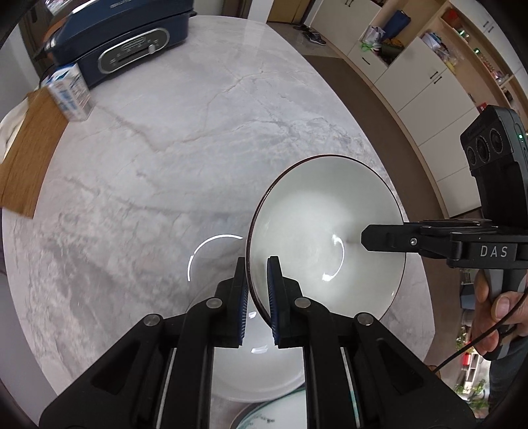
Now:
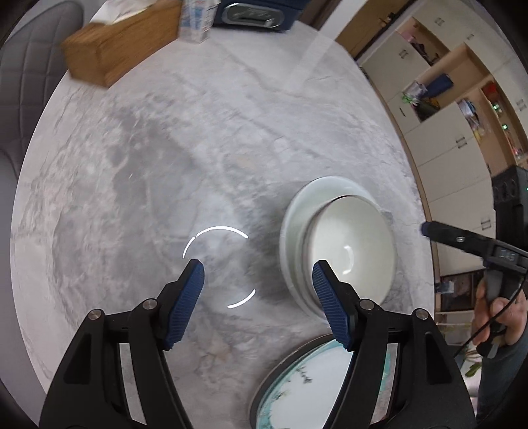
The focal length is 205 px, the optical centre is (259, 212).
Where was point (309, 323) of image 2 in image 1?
[260, 382]
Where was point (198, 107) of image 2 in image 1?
[97, 215]
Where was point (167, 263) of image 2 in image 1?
hidden
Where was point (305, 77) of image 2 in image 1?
[207, 98]
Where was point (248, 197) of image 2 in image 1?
[164, 298]
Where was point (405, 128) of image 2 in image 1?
[374, 77]
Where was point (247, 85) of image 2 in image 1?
[136, 156]
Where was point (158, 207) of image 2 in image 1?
[106, 324]
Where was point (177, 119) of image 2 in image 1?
[86, 237]
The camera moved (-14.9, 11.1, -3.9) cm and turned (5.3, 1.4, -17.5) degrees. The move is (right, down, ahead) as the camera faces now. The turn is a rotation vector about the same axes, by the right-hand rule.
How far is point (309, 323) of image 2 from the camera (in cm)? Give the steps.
Match in image 1: (260, 382)
Lens distortion: too large to triangulate
Estimated depth: about 24.2 cm
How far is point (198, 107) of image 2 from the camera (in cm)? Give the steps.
Match in image 1: (97, 215)
Lens distortion: too large to triangulate
Estimated depth: about 27.3 cm
